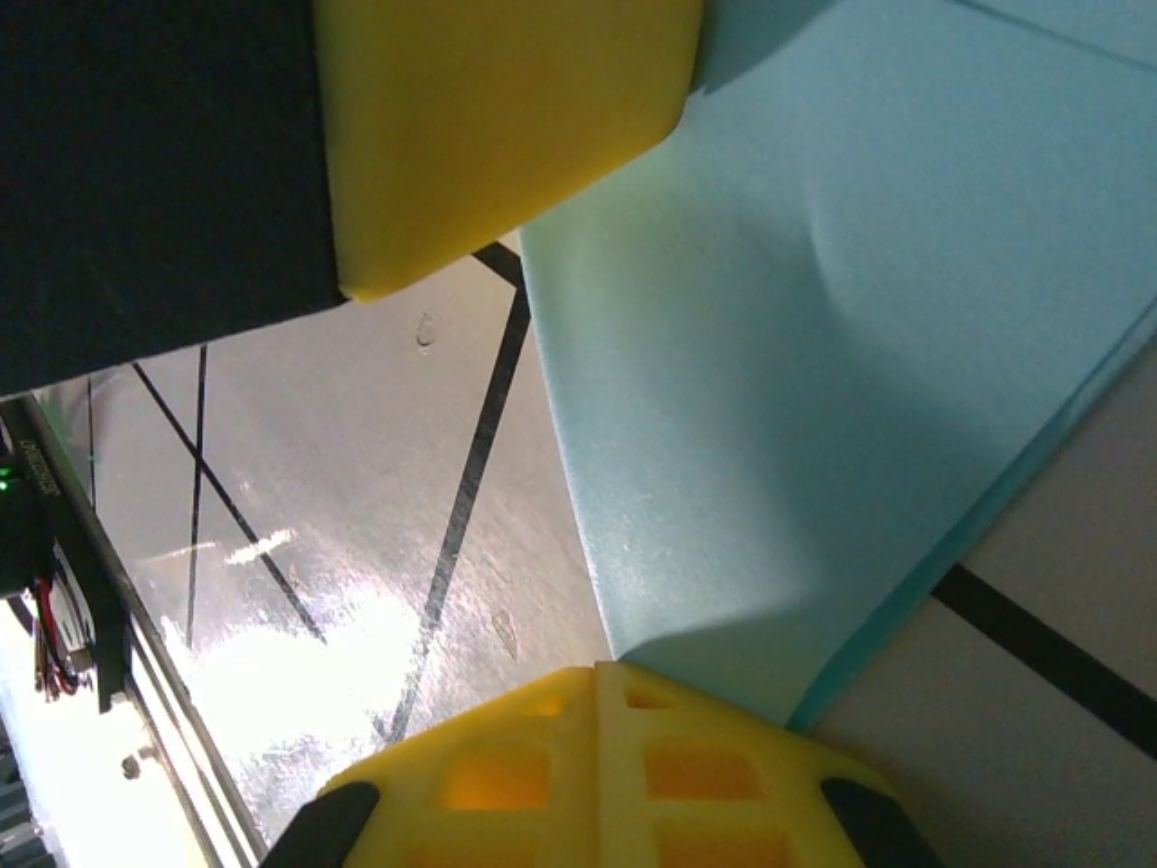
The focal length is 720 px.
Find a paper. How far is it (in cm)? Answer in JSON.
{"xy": [814, 360], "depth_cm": 6.8}
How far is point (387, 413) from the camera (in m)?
0.122
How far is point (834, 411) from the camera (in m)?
0.067
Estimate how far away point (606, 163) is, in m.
0.066
